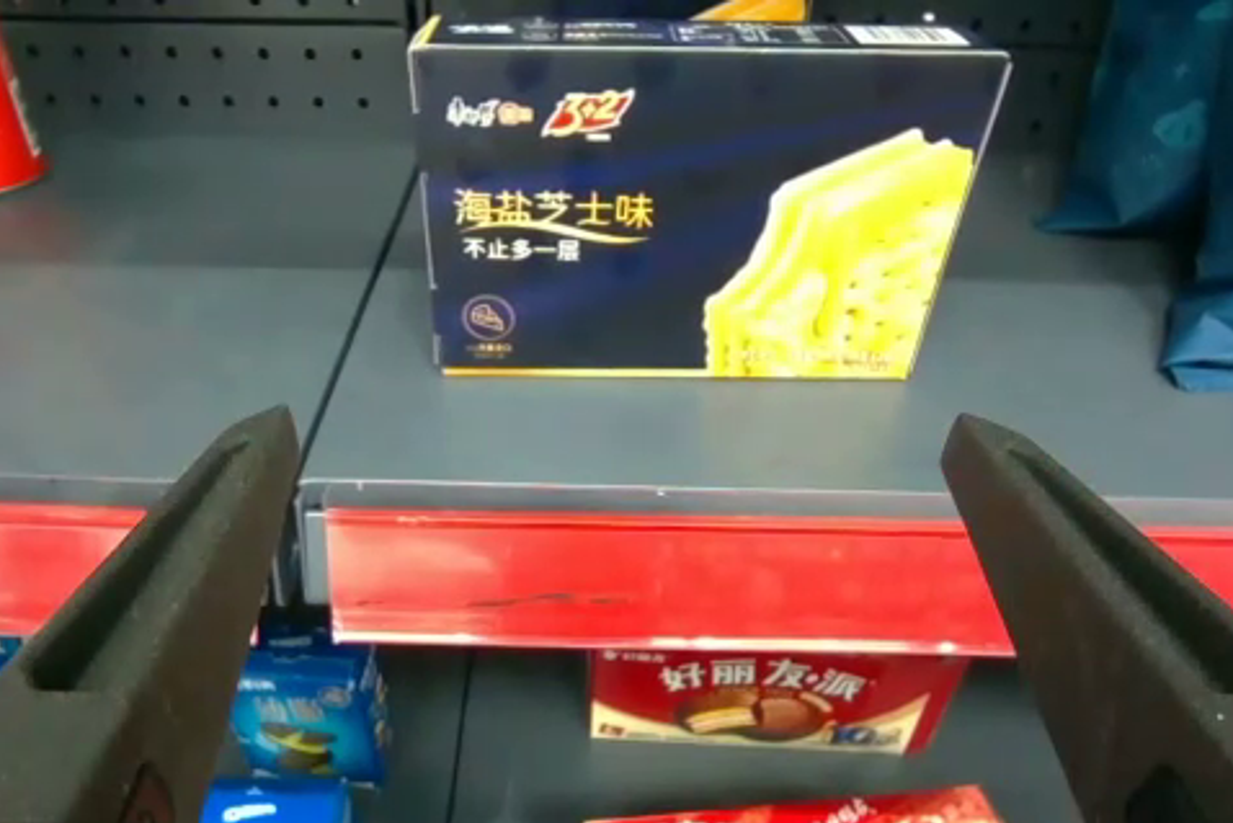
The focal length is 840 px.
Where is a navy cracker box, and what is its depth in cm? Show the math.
Pixel: (700, 176)
Edge pixels: (425, 195), (964, 202)
Size in the image = sqrt((964 - 425)^2 + (202 - 195)^2) = 539 px
True size: about 16.5 cm
Distance = focal length * true size / size in the image = 840 * 16.5 / 539 = 25.7 cm
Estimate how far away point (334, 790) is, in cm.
49.8
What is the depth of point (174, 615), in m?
0.08
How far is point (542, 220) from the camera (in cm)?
25.9
